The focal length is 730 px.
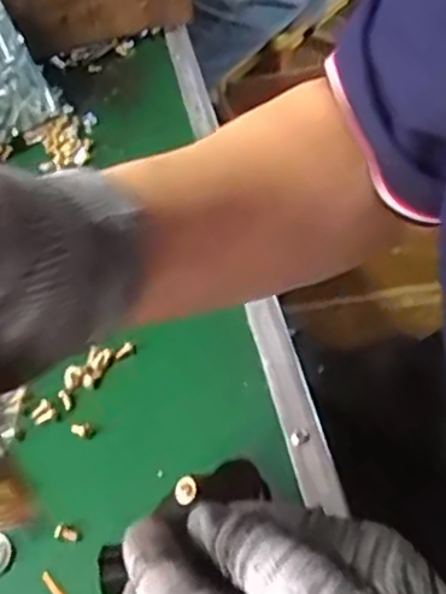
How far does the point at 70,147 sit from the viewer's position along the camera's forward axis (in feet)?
1.69

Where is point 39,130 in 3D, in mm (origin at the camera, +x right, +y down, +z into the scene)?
(-134, -121, 525)

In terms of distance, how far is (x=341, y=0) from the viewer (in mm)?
1125

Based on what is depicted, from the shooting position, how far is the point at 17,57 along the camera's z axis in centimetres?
49.3

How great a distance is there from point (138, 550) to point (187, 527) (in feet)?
0.07

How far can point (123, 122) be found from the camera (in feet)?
1.76

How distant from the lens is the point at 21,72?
0.50m

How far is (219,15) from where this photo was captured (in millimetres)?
947

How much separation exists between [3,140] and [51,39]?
0.398ft

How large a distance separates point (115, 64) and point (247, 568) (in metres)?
0.46

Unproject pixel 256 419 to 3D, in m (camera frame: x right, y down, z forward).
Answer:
(0.017, 0.062, 0.373)

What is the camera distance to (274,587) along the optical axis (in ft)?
0.69

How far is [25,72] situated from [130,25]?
0.391ft

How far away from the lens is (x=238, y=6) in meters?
0.94

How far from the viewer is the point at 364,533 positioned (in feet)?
0.81

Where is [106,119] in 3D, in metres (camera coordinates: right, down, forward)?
(-0.087, -0.132, 0.537)
